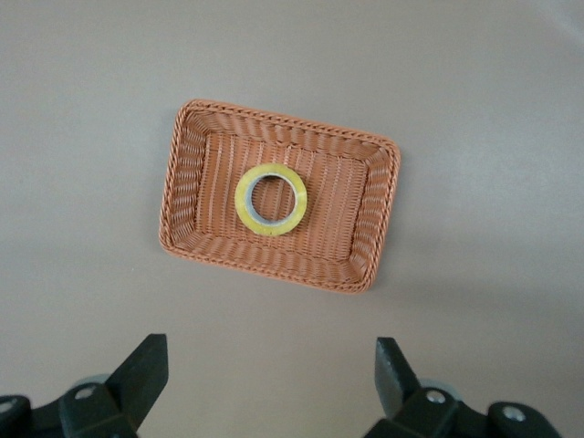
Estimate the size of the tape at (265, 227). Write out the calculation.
True size ≈ 11.2 cm
Edges: (234, 199), (307, 199)
Apparent size = 307 - 234 = 73 px
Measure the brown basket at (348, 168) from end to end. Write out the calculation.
True size ≈ 34.3 cm
Edges: (167, 173), (388, 219)
Apparent size = √((388 - 167)² + (219 - 173)²) = 226 px
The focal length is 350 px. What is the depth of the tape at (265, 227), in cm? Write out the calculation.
Distance from the camera = focal length × true size / apparent size = 350 × 11.2 / 73 = 53.7 cm
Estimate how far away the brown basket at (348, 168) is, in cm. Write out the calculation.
Distance from the camera = focal length × true size / apparent size = 350 × 34.3 / 226 = 53.1 cm
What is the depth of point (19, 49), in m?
0.585
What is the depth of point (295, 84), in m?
0.575
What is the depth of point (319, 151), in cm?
58.3
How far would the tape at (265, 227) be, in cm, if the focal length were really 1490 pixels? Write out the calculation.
Distance from the camera = focal length × true size / apparent size = 1490 × 11.2 / 73 = 228.6 cm
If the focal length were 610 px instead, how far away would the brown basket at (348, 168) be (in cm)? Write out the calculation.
Distance from the camera = focal length × true size / apparent size = 610 × 34.3 / 226 = 92.6 cm
